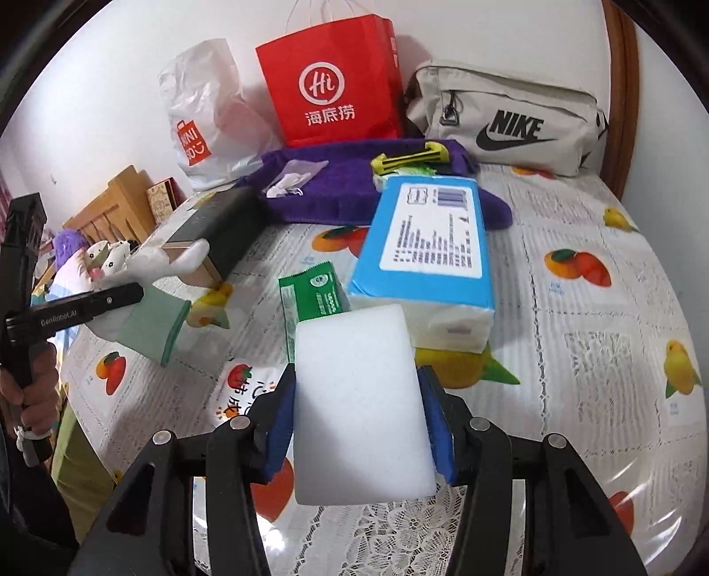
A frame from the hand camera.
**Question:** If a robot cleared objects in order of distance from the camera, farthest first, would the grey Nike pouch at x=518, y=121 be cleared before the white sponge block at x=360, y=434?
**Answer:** yes

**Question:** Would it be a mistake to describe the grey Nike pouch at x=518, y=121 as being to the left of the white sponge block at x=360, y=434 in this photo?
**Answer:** yes

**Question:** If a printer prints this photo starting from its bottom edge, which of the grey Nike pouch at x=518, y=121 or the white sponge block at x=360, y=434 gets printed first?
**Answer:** the white sponge block

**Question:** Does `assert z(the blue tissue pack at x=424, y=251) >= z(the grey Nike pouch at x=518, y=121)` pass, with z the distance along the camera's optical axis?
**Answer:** no

